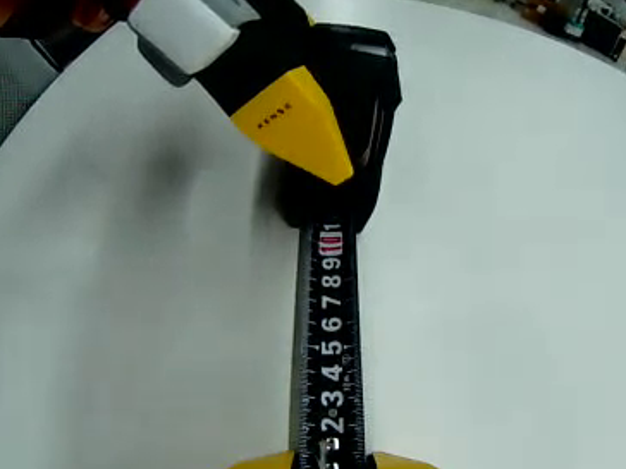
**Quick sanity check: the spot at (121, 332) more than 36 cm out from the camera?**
No.

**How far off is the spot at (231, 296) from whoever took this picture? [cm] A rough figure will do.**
Around 16 cm.

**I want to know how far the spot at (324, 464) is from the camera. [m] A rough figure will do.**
Its depth is about 0.10 m.

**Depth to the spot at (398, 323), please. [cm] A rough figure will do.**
Approximately 15 cm.

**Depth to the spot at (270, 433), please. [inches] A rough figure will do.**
Its depth is about 5 in.

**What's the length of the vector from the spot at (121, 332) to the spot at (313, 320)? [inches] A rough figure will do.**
Roughly 4 in.

